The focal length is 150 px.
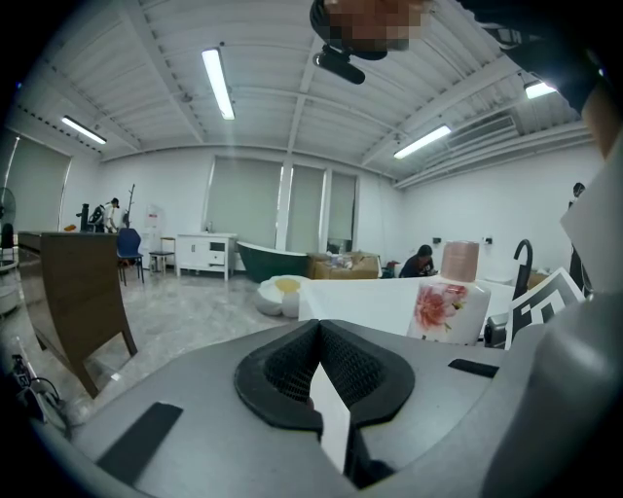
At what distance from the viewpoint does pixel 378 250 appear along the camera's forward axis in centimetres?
345.7

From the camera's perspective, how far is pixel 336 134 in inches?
90.49

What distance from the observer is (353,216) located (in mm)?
3408

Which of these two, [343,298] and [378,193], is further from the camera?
[378,193]

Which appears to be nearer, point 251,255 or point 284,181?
point 251,255

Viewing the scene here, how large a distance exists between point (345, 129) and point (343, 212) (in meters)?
1.743

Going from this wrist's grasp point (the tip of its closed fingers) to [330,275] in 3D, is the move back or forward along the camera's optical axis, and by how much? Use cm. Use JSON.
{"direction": "forward", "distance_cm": 164.3}

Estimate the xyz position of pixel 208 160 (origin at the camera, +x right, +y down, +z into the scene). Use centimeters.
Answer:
(-217.9, -181.9, 237.6)

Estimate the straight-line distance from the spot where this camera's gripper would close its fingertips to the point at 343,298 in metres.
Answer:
0.650

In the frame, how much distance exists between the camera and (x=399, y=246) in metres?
3.600

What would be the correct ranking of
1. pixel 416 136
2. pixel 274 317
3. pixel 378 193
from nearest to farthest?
pixel 274 317, pixel 416 136, pixel 378 193

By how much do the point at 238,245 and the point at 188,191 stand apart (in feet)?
5.702

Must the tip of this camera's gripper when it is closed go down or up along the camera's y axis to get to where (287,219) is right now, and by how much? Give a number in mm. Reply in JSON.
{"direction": "up", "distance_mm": 658}

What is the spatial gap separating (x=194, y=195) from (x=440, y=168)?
4.890 meters

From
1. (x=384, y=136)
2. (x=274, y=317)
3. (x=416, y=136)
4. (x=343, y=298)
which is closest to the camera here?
(x=343, y=298)

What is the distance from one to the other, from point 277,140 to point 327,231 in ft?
7.107

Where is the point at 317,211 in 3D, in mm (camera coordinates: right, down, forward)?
(77, -822, 3168)

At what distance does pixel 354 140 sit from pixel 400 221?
2359 millimetres

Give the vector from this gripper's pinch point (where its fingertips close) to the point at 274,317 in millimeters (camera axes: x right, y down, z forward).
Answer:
(-400, 619, 1213)

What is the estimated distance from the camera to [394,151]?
2.451 meters

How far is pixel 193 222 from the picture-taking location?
2.387 m

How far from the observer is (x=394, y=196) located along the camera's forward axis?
3.504 m

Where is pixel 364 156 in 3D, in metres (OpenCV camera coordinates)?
(1.110, -2.055, 2.836)

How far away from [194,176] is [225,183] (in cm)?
69.9

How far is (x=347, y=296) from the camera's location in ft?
2.371

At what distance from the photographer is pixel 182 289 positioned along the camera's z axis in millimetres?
1537

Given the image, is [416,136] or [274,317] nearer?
[274,317]
